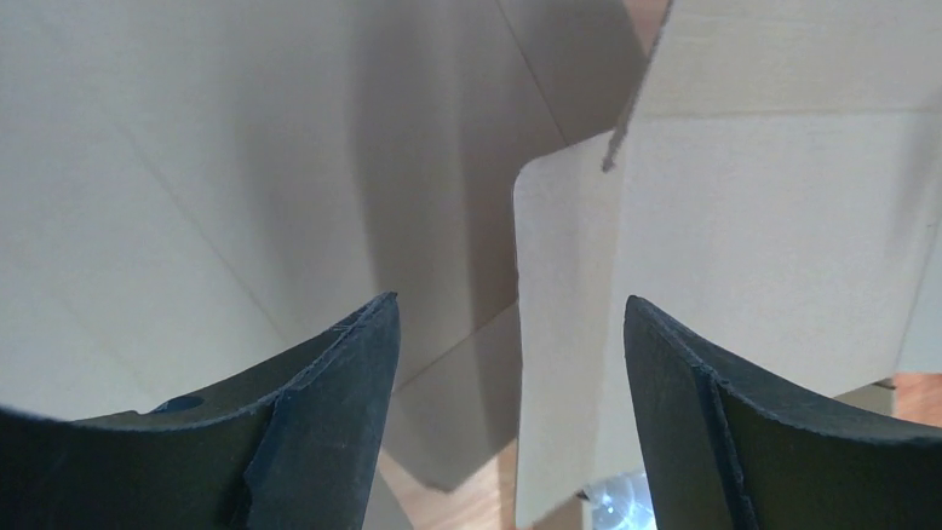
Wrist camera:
- What forward distance along the approach axis separates the fingertips from the paper box at (793, 203)?
A: 4in B: 7in
- A
- left/right distance from the fingertips to the paper box at (793, 203)
A: left: 6in B: right: 6in
- B
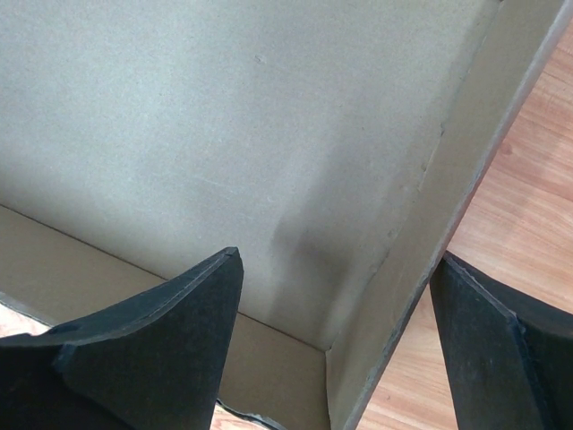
- What forward distance along the approach axis separates the fingertips from the box at (282, 129)?
A: 7in B: 2in C: 4in
- B
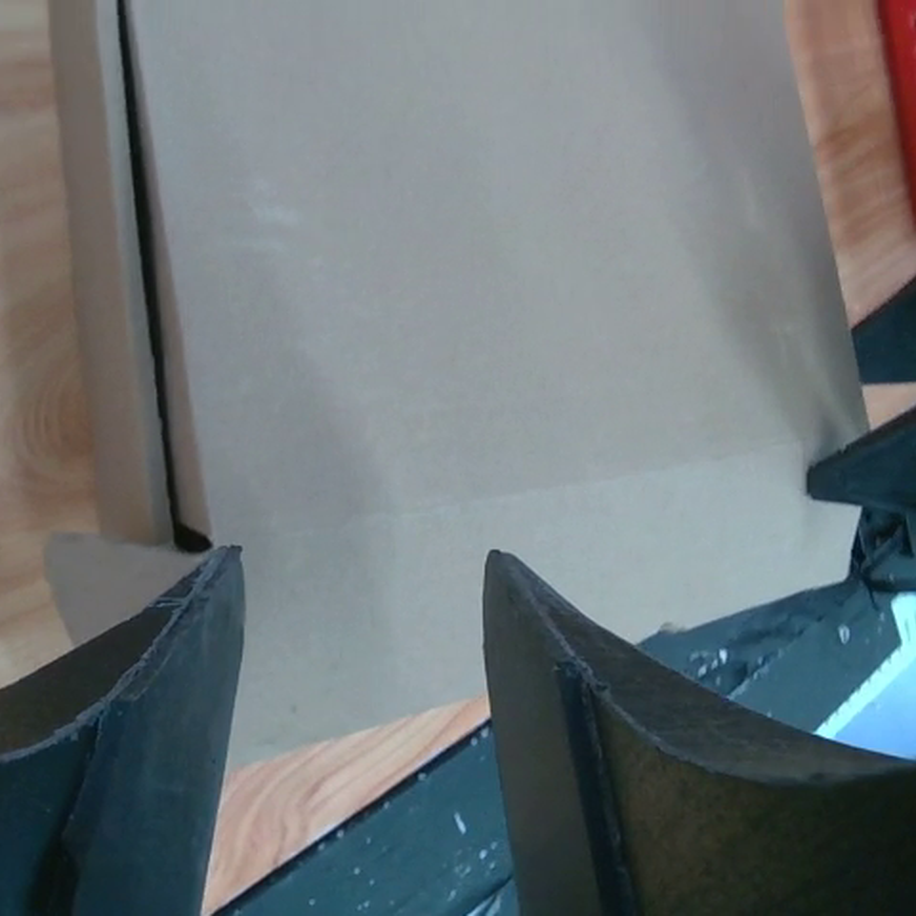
- What forward distance along the approach axis separates the fingertips from the box at (464, 329)?
A: 2in B: 3in
- B
